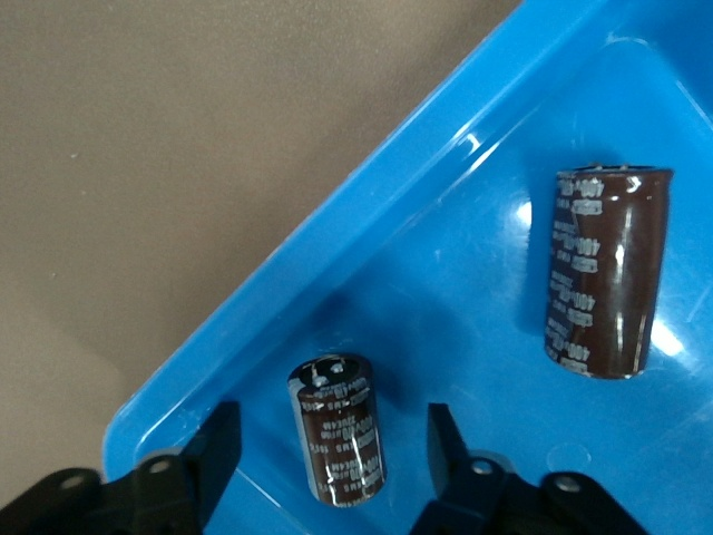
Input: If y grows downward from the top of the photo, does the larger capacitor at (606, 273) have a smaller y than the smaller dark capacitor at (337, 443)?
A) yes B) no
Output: A
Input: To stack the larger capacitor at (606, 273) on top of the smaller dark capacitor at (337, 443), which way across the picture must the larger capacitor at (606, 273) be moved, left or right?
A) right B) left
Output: B
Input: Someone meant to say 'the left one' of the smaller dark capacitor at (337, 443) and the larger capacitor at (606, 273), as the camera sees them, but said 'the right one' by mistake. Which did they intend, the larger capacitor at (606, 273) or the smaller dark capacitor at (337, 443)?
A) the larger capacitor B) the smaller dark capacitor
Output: B
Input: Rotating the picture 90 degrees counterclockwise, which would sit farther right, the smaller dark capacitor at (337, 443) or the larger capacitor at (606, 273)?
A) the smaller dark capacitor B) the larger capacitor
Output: A
